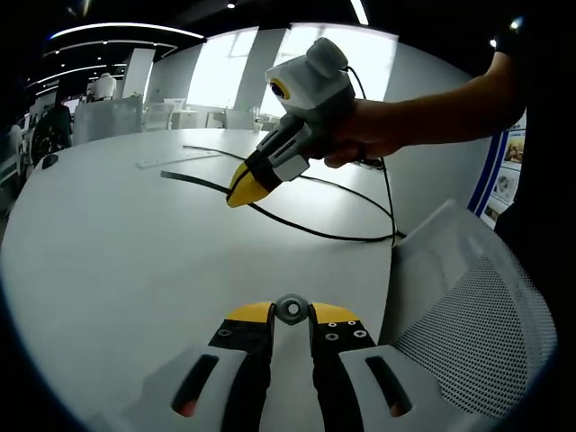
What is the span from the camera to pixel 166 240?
8.23 inches

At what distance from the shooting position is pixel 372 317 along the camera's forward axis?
0.196 m

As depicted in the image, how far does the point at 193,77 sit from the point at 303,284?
5.598m

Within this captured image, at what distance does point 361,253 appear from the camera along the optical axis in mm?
312

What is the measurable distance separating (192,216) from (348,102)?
266 millimetres

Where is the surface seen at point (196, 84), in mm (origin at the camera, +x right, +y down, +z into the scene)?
(-2384, -3380, 3478)

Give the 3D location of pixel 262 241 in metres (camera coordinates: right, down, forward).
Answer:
(-0.041, 0.034, 0.270)

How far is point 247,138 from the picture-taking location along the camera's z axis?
1059mm

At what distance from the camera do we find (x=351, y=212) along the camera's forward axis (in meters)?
0.457

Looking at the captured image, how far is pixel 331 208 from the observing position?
1.468 ft

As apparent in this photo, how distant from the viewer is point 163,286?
0.506 feet

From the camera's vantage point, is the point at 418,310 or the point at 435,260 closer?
the point at 418,310

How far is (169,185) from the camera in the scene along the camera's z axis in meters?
0.329

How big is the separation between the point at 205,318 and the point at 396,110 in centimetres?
28.1

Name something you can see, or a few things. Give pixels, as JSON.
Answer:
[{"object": "small pale grey cable gland", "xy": [288, 310]}]

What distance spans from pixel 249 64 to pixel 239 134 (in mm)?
2951

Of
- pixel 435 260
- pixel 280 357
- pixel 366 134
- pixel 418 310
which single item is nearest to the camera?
pixel 280 357

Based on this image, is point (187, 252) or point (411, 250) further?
point (411, 250)
